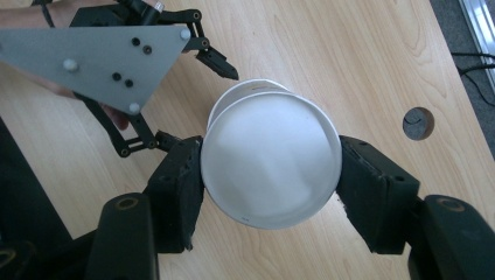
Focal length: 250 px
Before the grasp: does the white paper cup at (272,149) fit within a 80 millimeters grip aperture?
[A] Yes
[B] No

[A]

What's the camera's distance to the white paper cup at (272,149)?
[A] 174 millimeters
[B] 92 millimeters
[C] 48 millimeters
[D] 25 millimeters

[B]

